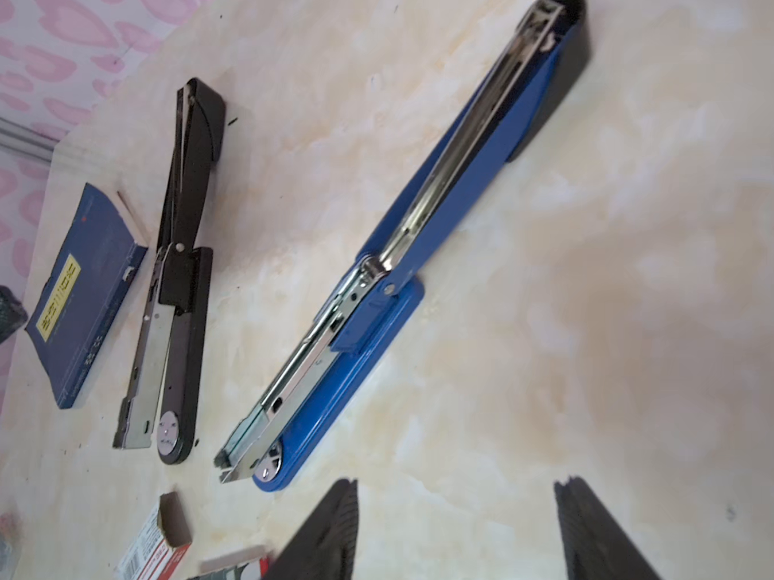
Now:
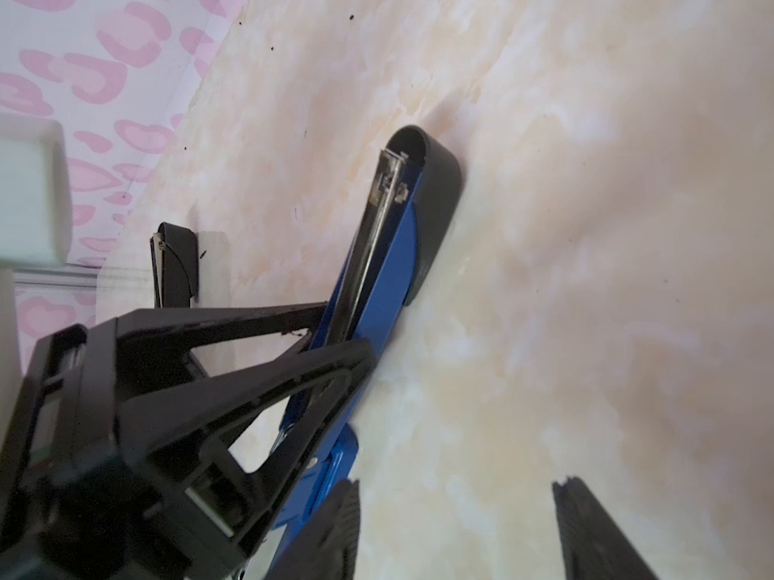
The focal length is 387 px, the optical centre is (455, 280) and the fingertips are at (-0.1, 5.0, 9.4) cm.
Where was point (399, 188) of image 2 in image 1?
[547, 38]
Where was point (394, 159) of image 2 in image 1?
[545, 11]
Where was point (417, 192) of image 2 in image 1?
[564, 44]
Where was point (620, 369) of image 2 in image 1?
[723, 206]
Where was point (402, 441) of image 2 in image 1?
[479, 282]
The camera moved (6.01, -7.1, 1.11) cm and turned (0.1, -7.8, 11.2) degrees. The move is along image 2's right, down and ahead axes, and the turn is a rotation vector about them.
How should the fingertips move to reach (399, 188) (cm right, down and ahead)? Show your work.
In image 1: (547, 38)
Lens distortion: small
Corrected for the turn = (547, 38) rotated by (-0.1, 7.8, -11.2) degrees = (553, 12)
Parallax in y = 12 - 188 = -176 px
Pixels from centre = 12 - 280 = -268 px
Depth = (focal length * move down - pixels from centre * move ahead) / parallax = (387 * (-7.1) - (-268) * 1.11) / (-176) = (-2747.7 - (-297.48)) / (-176) = -2450.22 / (-176) = 13.9 cm
Right of the camera ~ -2.0 cm
Down from the camera ~ -3.1 cm
From the fingertips = (right, down, depth) - fingertips = (-2.0, -3.1, 13.9) - (-0.1, 5.0, 9.4) = (-1.9, -8.1, 4.5) cm
Would closing now pinch that exact spot? no
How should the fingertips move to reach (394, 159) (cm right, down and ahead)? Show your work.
In image 1: (545, 11)
Lens distortion: small
Corrected for the turn = (545, 11) rotated by (-0.1, 7.8, -11.2) degrees = (545, -15)
Parallax in y = -15 - 159 = -174 px
Pixels from centre = -15 - 280 = -295 px
Depth = (focal length * move down - pixels from centre * move ahead) / parallax = (387 * (-7.1) - (-295) * 1.11) / (-174) = (-2747.7 - (-327.45)) / (-174) = -2420.25 / (-174) = 13.9 cm
Right of the camera ~ -2.2 cm
Down from the camera ~ -4.1 cm
From the fingertips = (right, down, depth) - fingertips = (-2.2, -4.1, 13.9) - (-0.1, 5.0, 9.4) = (-2.1, -9.1, 4.5) cm
Would closing now pinch that exact spot? no
